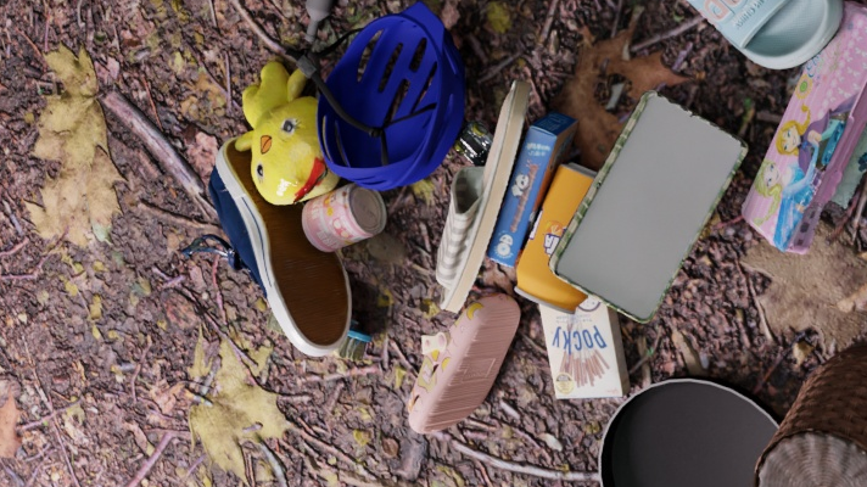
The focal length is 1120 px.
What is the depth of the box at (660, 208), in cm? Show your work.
Opposite edges: (700, 116), (596, 297)
Actual span across the view ~ 20.1 cm
Apparent span = sqrt((700 - 596)**2 + (297 - 116)**2) = 209 px
Depth = focal length * actual span / apparent span = 1120 * 20.1 / 209 = 107.7 cm
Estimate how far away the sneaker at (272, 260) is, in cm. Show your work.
Opposite edges: (220, 147), (342, 345)
Actual span across the view ~ 27.7 cm
Apparent span = sqrt((342 - 220)**2 + (345 - 147)**2) = 233 px
Depth = focal length * actual span / apparent span = 1120 * 27.7 / 233 = 133.2 cm
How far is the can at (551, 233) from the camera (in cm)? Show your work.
Opposite edges: (562, 164), (554, 308)
Actual span across the view ~ 14.7 cm
Apparent span = sqrt((562 - 554)**2 + (308 - 164)**2) = 144 px
Depth = focal length * actual span / apparent span = 1120 * 14.7 / 144 = 114.3 cm
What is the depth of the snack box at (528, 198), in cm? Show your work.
Opposite edges: (560, 113), (491, 260)
Actual span across the view ~ 16.9 cm
Apparent span = sqrt((560 - 491)**2 + (260 - 113)**2) = 162 px
Depth = focal length * actual span / apparent span = 1120 * 16.9 / 162 = 116.8 cm
